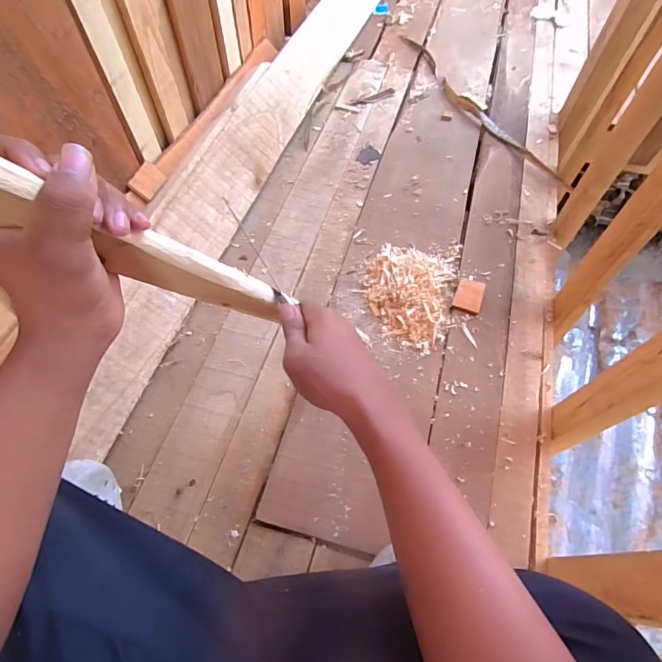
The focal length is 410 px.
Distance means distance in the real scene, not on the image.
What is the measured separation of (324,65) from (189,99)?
1.323ft

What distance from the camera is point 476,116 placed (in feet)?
3.13

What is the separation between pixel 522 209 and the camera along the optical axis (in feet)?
2.66

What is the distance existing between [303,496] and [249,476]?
0.08 meters

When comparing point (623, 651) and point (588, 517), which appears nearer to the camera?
point (623, 651)

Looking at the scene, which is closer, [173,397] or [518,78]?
[173,397]

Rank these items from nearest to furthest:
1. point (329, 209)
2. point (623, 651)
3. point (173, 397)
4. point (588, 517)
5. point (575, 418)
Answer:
point (623, 651) → point (575, 418) → point (173, 397) → point (329, 209) → point (588, 517)

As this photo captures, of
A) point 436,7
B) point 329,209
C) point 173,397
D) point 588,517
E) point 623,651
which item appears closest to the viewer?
point 623,651

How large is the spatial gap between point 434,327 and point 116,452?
49.2cm

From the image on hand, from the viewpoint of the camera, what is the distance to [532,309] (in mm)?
684

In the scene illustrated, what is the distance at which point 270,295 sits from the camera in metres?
0.40

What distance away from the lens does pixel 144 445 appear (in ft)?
1.86

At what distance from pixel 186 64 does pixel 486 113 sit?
665 mm

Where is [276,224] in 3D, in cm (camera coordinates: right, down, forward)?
(-10.2, -20.1, 77.6)

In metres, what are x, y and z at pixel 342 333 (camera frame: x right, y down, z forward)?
(0.010, 0.002, 0.366)

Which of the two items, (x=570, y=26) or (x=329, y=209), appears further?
(x=570, y=26)

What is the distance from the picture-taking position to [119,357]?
0.56 m

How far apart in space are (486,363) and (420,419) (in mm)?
143

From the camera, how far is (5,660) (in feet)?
0.92

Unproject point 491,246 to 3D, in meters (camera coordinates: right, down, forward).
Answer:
(0.293, -0.154, 0.753)

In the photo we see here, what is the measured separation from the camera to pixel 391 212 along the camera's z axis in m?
0.80

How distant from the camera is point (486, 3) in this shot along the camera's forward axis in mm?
1264

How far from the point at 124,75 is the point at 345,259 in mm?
428
